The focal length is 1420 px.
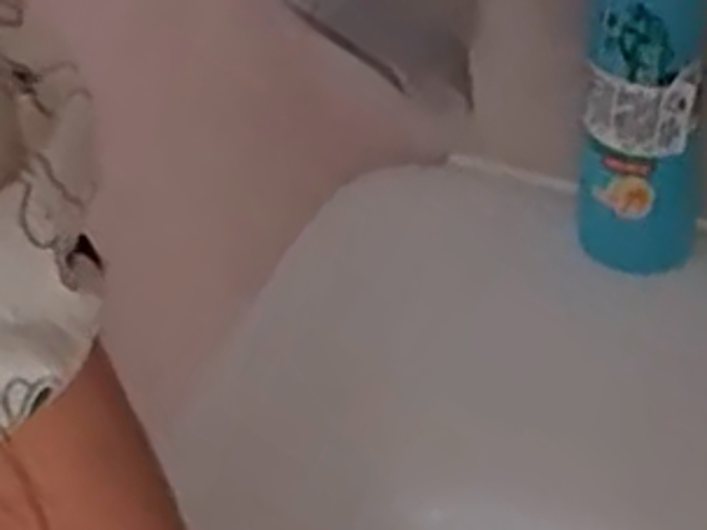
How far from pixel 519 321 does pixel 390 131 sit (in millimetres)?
104

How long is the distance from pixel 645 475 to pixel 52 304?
0.28m

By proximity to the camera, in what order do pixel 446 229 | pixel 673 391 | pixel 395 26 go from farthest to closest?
pixel 446 229 > pixel 673 391 > pixel 395 26

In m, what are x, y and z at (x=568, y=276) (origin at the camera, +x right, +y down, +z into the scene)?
(0.087, 0.005, 0.571)

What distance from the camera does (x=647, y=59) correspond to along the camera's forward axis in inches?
19.10

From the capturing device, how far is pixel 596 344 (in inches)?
21.52

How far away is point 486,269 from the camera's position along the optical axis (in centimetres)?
57.0

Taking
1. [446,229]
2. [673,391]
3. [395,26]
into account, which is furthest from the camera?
[446,229]

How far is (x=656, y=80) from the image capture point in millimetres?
491

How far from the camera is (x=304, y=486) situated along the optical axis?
1.665 ft

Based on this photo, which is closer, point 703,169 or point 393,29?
point 393,29

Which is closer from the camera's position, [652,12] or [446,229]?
[652,12]

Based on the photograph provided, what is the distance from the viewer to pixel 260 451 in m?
0.51

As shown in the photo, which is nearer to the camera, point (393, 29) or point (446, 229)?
point (393, 29)

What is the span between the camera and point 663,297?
559mm

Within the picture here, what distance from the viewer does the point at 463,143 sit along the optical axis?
0.61 metres

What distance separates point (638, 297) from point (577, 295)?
2.4 cm

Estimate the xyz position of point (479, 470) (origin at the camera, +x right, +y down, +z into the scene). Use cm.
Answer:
(4.5, 7.4, 51.1)

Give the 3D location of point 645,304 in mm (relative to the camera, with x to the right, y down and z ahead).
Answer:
(116, 16, 558)

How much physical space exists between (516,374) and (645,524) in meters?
0.08

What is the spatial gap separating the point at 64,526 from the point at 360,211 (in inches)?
10.41

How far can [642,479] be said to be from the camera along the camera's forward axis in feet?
1.66

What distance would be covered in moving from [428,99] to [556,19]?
0.184 feet
